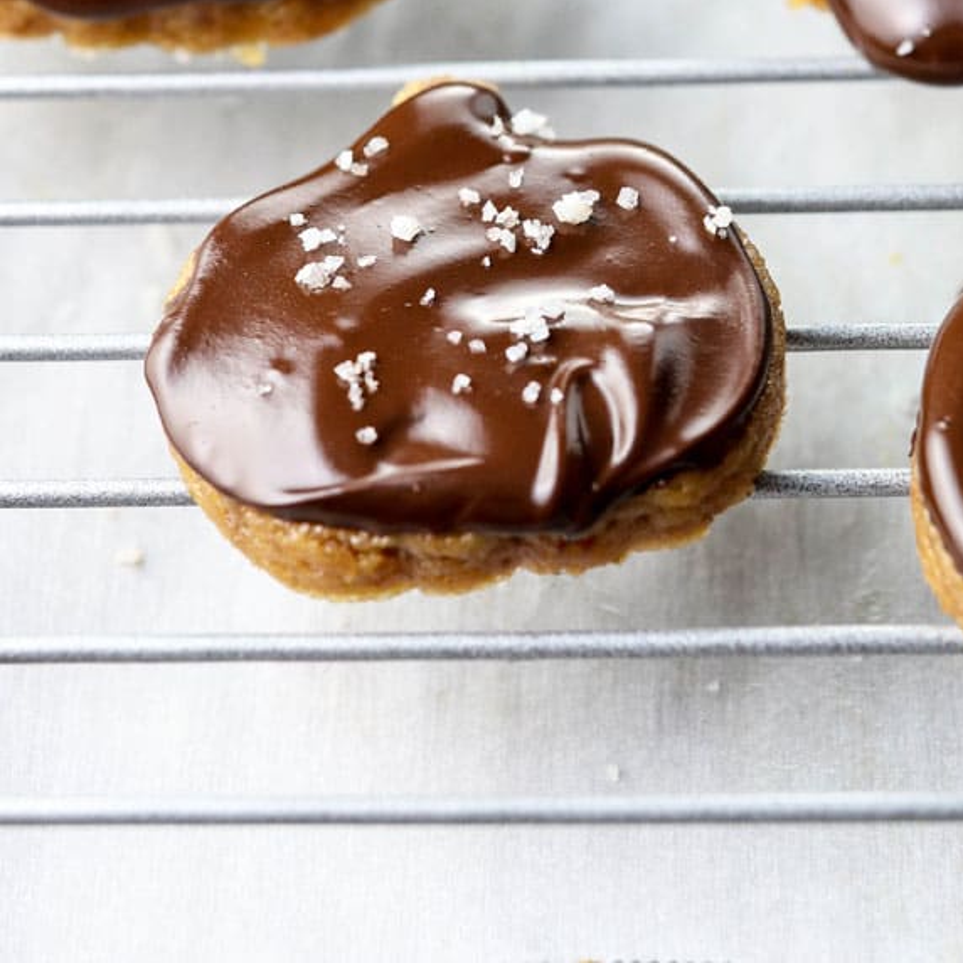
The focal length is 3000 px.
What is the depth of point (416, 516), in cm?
27.0
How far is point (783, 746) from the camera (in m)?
0.291
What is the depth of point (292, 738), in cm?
29.4
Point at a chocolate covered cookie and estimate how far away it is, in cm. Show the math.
Location: (470, 354)
Edge pixels: (157, 394), (778, 319)
Size in the image = √((778 − 157)² + (394 − 319)²) = 626 px
Physical size ≈ 5.8 cm
Distance = focal length × physical size ÷ size in the image = 3000 × 5.8 ÷ 626 = 27.8 cm
